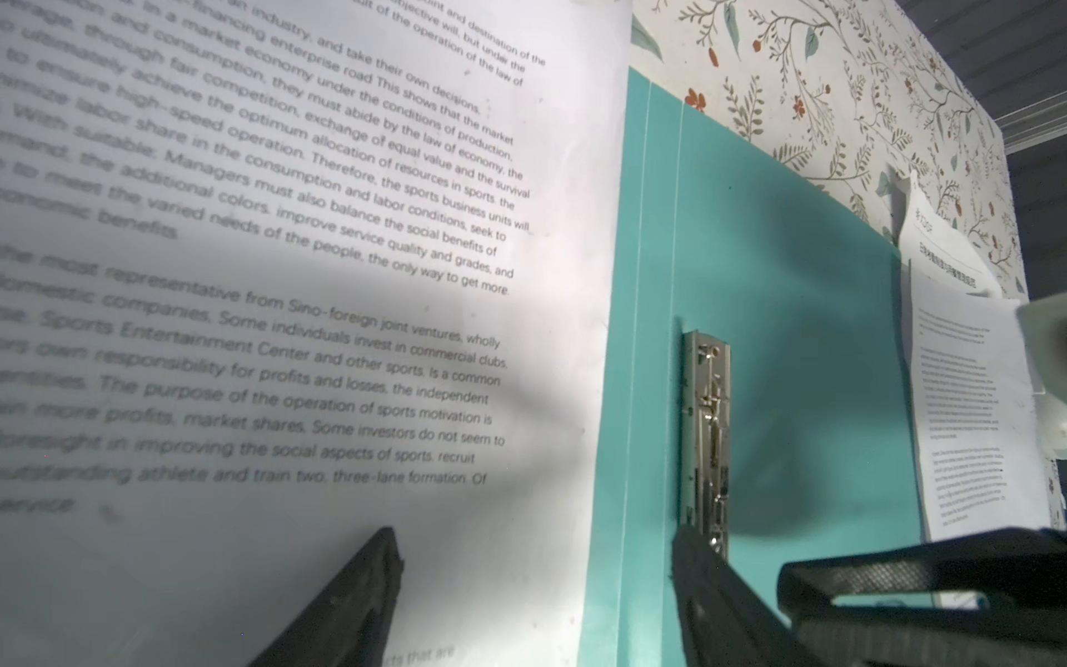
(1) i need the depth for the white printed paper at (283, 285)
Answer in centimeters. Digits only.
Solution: 9.5
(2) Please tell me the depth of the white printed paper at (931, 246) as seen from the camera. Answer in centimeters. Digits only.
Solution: 31.9
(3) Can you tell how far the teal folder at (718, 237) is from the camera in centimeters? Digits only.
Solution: 17.9
